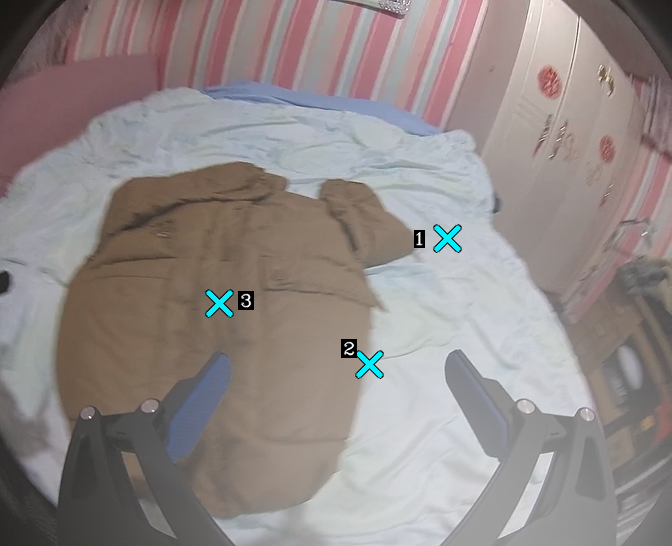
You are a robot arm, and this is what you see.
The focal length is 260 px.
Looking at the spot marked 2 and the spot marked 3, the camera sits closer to the spot marked 3.
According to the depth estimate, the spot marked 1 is 71 cm from the camera.
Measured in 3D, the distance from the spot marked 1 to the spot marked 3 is 65 cm.
